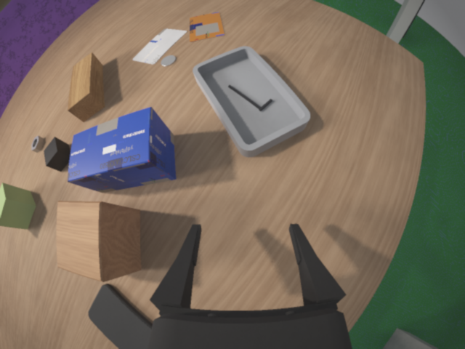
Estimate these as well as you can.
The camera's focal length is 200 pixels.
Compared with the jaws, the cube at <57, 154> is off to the left.
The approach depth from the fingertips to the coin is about 191 mm.
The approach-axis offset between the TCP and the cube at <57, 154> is 76 mm.
